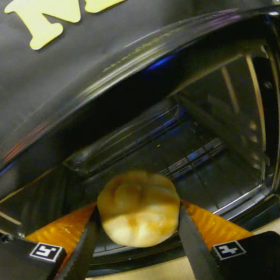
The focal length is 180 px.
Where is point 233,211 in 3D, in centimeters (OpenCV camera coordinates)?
(9.7, 8.4, 14.8)

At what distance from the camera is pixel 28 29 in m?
0.33

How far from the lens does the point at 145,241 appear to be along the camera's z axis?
0.346 ft

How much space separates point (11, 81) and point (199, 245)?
570 mm

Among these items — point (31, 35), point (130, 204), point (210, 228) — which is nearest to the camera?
point (210, 228)

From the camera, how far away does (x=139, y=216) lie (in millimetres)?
110

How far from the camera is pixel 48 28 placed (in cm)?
34.7

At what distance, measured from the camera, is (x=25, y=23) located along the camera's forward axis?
318 mm

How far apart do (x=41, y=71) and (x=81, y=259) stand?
497 mm

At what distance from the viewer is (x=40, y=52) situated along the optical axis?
0.37 meters

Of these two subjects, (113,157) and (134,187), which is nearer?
(134,187)

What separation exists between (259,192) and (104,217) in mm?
151

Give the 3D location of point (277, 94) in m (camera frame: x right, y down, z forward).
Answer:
(0.069, -0.025, 0.064)

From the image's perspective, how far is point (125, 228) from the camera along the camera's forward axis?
0.11m

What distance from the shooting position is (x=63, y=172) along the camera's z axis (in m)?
0.26

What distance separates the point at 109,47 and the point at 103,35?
4.5cm

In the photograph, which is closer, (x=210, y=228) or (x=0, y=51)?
(x=210, y=228)

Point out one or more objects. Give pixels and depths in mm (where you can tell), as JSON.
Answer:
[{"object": "oven", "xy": [167, 71]}, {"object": "lowered door", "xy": [134, 256], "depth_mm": 156}, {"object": "pale yellow bun", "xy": [138, 207], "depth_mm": 114}]
